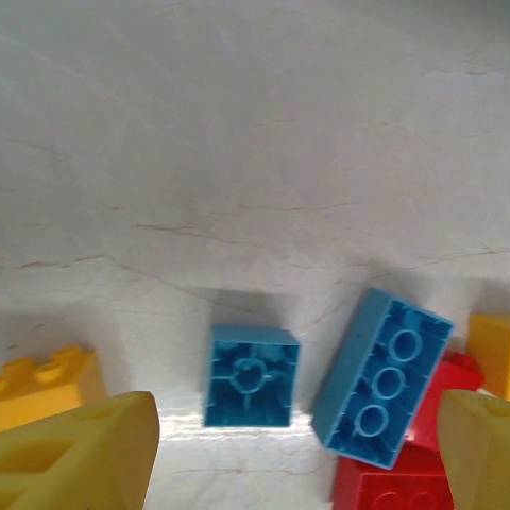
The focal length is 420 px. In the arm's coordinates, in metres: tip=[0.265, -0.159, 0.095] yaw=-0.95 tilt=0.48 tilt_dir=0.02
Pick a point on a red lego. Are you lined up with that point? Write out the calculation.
Red lego: pixel (459, 372)
Spot straight below the gripper: (247, 343)
Offset right in the image ≈ 0.090 m
Offset up in the image ≈ -0.020 m
Image right, in the arm's axes = (cos(yaw), sin(yaw)) = (cos(-0.95), sin(-0.95)) = (0.582, -0.813)
Image up, in the arm's axes = (-sin(yaw), cos(yaw)) = (0.813, 0.582)
Move = offset right × image right + offset up × image up = 0.090 × (0.582, -0.813) + (-0.020) × (0.813, 0.582) = (0.036, -0.085) m
New position = tip + move = (0.265, -0.159) + (0.036, -0.085) = (0.301, -0.244) m
Length of the move = √(0.036² + (-0.085)²) = 0.092 m
Lined up (within 0.02 m)? 0.092 ≥ 0.02, so no
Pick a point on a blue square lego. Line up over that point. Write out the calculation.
Blue square lego: pixel (253, 363)
Spot straight below the gripper: (247, 343)
Offset right in the image ≈ 0.003 m
Offset up in the image ≈ -0.010 m
Image right, in the arm's axes = (cos(yaw), sin(yaw)) = (cos(-0.95), sin(-0.95)) = (0.582, -0.813)
Image up, in the arm's axes = (-sin(yaw), cos(yaw)) = (0.813, 0.582)
Move = offset right × image right + offset up × image up = 0.003 × (0.582, -0.813) + (-0.010) × (0.813, 0.582) = (-0.006, -0.008) m
New position = tip + move = (0.265, -0.159) + (-0.006, -0.008) = (0.259, -0.167) m
Length of the move = √((-0.006)² + (-0.008)²) = 0.010 m
Lined up before moving (within 0.02 m)? 0.010 < 0.02, so yes
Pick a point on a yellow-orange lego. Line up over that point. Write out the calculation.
Yellow-orange lego: pixel (506, 342)
Spot straight below the gripper: (247, 343)
Offset right in the image ≈ 0.106 m
Offset up in the image ≈ -0.006 m
Image right, in the arm's axes = (cos(yaw), sin(yaw)) = (cos(-0.95), sin(-0.95)) = (0.582, -0.813)
Image up, in the arm's axes = (-sin(yaw), cos(yaw)) = (0.813, 0.582)
Move = offset right × image right + offset up × image up = 0.106 × (0.582, -0.813) + (-0.006) × (0.813, 0.582) = (0.057, -0.090) m
New position = tip + move = (0.265, -0.159) + (0.057, -0.090) = (0.322, -0.249) m
Length of the move = √(0.057² + (-0.090)²) = 0.107 m
Lined up before moving (within 0.02 m)? 0.107 ≥ 0.02, so no
